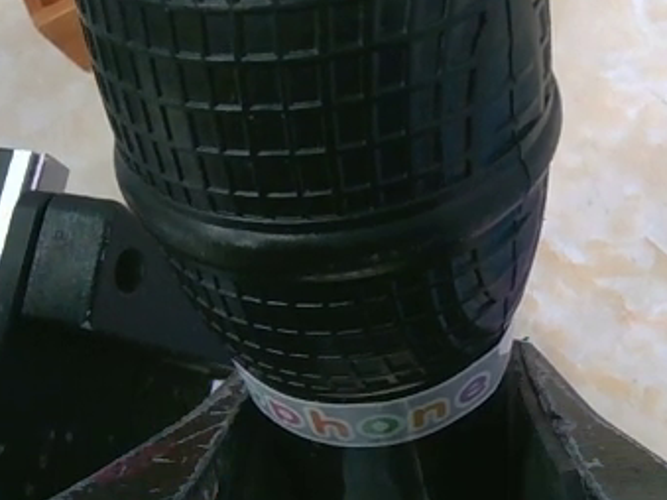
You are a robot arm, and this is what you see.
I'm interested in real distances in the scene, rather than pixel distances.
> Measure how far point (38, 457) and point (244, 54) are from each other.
They're about 9.2 cm apart.
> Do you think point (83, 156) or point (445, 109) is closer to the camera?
Point (445, 109) is in front.
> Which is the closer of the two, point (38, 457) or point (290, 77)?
That's point (290, 77).
